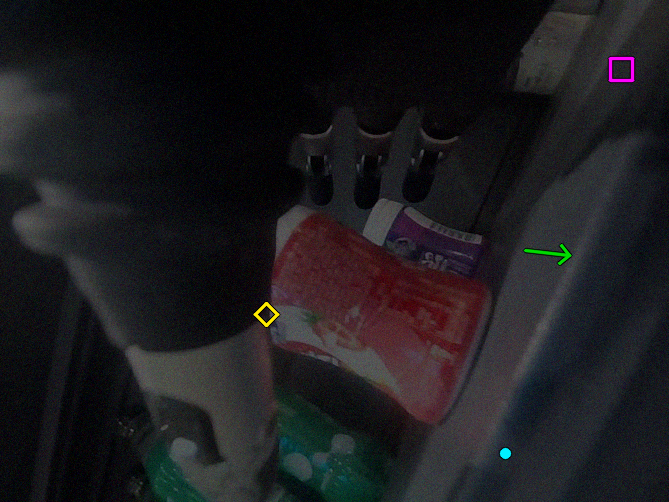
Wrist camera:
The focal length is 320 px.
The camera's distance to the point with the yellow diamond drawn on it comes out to seven centimetres.
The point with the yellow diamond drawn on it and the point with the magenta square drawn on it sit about eleven centimetres from each other.
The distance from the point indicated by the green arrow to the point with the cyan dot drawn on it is four centimetres.
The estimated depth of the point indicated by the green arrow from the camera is six centimetres.
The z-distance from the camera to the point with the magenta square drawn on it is eight centimetres.
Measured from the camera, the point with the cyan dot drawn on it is six centimetres away.
